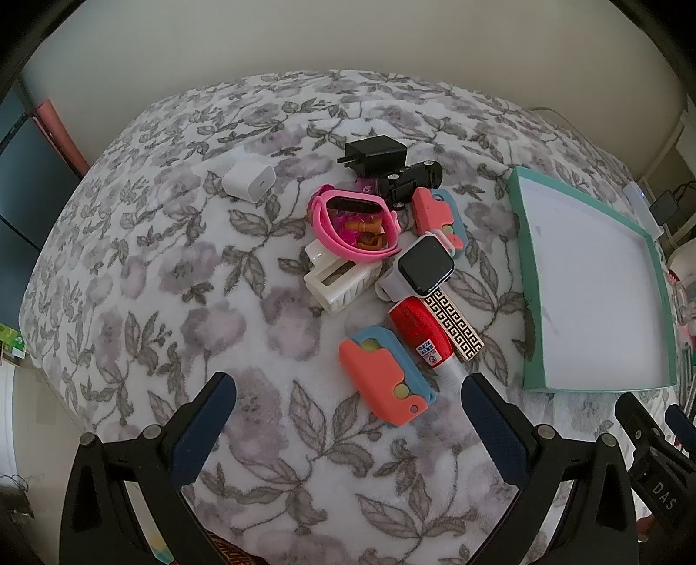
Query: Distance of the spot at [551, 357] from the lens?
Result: Approx. 0.175 m.
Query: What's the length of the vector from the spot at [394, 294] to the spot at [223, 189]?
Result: Approx. 0.223 m.
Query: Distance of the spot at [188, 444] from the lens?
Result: Approx. 0.064 m.
